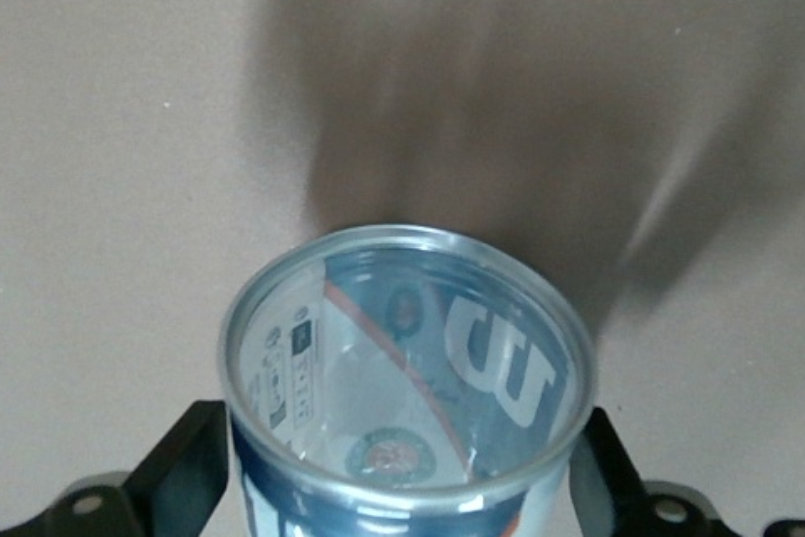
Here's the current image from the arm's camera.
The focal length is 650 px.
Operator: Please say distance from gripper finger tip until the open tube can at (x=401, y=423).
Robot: 8 millimetres
